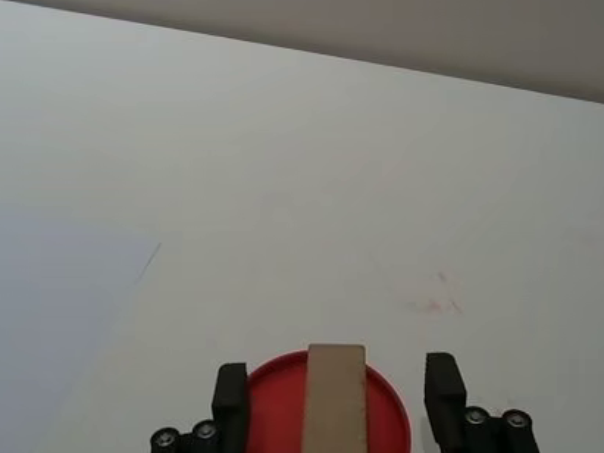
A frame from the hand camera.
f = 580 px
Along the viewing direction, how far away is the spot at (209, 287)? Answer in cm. Roughly 24.8 centimeters from the viewpoint.
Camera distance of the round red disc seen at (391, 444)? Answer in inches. The round red disc seen at (391, 444) sits about 7.5 inches away.
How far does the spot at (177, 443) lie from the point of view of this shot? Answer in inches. That's 5.8 inches.
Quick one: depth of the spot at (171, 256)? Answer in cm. About 26.1 centimeters.
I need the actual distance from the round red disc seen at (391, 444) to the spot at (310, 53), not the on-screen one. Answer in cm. I get 26.8 centimeters.
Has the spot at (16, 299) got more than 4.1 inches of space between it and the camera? yes
